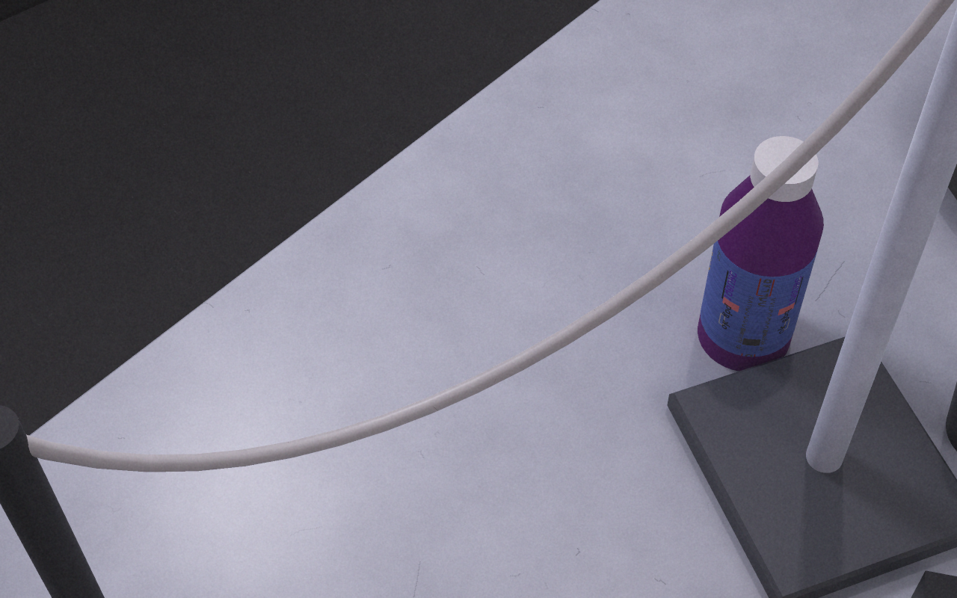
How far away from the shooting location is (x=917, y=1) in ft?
3.203

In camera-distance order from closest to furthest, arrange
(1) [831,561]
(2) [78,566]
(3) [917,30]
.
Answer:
(3) [917,30], (2) [78,566], (1) [831,561]

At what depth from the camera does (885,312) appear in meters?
0.641

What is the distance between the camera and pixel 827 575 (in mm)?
720

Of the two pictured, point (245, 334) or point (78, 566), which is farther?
point (245, 334)

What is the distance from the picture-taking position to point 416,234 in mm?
864

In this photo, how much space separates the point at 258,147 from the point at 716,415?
4.402ft

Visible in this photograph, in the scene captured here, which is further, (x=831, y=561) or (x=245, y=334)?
(x=245, y=334)

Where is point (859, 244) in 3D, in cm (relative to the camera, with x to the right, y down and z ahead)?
(21.8, -3.1, 85.8)

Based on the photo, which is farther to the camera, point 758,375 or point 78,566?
point 758,375

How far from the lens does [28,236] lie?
1.931 m

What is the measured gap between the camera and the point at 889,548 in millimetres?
728

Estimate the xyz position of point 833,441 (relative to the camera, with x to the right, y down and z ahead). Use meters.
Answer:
(0.172, 0.069, 0.729)

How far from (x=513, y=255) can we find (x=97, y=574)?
287 millimetres

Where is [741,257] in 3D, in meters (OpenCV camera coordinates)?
(0.129, -0.020, 0.735)

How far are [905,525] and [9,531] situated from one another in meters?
0.445

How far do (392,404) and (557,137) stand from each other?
8.32 inches

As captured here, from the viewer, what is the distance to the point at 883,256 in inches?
24.26

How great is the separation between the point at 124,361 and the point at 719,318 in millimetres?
1176

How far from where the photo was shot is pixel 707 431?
767mm

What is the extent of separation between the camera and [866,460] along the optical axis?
2.484 ft

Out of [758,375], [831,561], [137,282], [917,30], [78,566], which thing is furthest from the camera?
[137,282]

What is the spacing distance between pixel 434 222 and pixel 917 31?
0.405 metres
